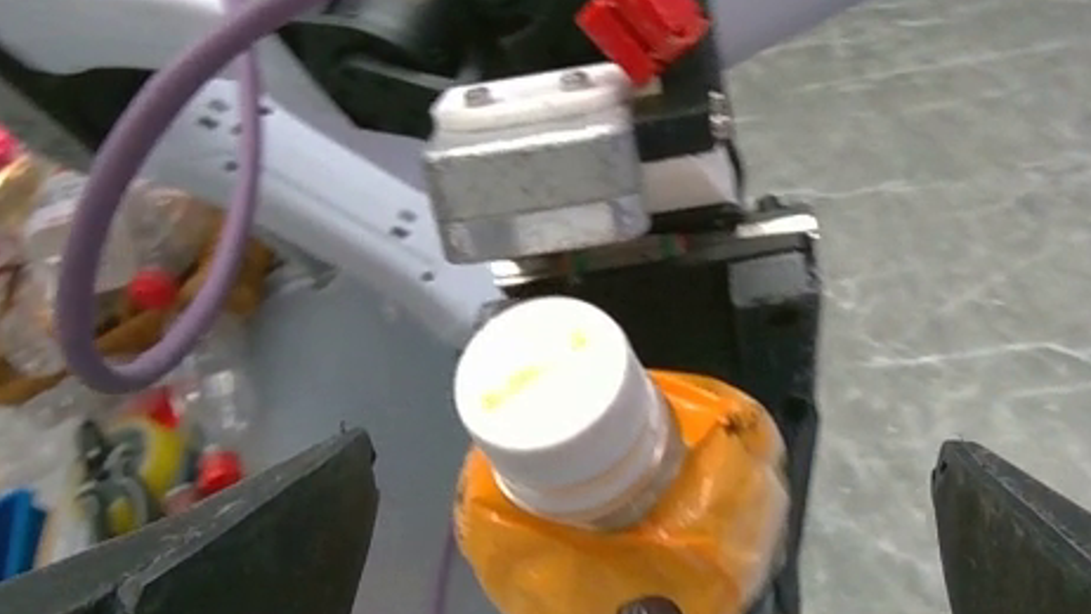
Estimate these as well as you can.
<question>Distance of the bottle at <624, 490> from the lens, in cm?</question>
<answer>about 16.8 centimeters</answer>
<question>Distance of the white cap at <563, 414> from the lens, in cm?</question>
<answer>about 15.7 centimeters</answer>
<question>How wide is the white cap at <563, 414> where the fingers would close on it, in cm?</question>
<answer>about 2.7 centimeters</answer>
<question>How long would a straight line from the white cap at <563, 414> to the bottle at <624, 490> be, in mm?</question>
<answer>about 19 millimeters</answer>
